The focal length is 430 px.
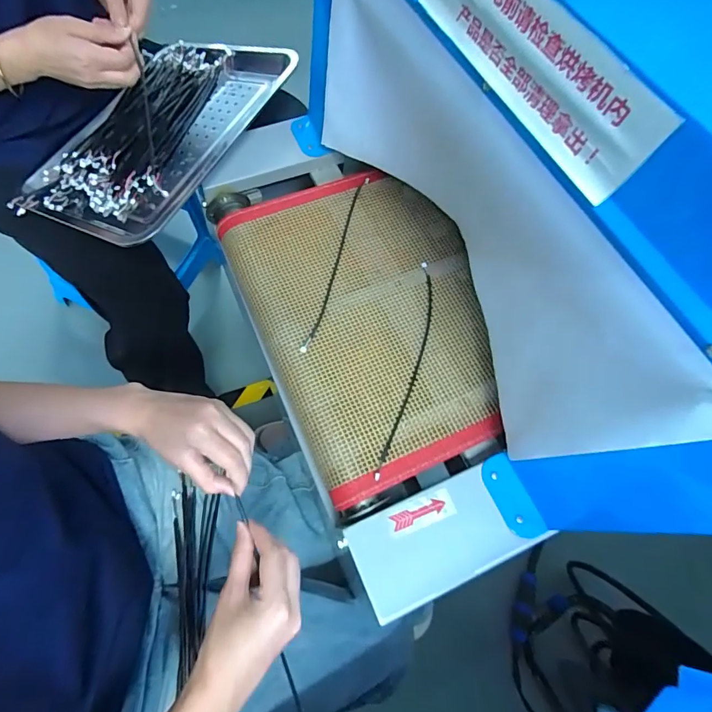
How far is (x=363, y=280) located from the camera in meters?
0.55

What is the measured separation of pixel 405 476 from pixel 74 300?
96.5 centimetres

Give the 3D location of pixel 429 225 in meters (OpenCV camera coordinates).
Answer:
(0.095, -0.180, 0.585)

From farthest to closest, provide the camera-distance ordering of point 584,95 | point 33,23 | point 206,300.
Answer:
point 206,300 > point 33,23 > point 584,95

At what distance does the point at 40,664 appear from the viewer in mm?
270

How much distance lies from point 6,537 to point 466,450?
0.41 m

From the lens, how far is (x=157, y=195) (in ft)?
1.79

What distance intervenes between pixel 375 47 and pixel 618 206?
324 mm

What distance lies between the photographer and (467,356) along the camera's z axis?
0.54 metres

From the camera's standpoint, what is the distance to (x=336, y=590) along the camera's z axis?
0.57 m

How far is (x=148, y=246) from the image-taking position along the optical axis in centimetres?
64.9

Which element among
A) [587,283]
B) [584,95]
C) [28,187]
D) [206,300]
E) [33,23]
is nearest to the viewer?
[584,95]

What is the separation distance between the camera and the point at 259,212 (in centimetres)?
56.5

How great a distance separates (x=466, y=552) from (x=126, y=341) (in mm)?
578

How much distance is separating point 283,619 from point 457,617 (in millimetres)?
837

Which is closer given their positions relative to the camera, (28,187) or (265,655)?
(265,655)

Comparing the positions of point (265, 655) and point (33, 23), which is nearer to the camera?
point (265, 655)

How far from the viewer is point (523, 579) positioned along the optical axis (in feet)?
3.41

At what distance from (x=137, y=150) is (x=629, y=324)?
602 millimetres

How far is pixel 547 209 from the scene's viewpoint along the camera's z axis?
318 mm

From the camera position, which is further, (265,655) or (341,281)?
(341,281)

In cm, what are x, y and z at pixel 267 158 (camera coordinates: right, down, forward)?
(-12.9, -28.5, 58.6)

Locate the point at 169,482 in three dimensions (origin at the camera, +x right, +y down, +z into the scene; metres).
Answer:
(-0.226, 0.148, 0.510)
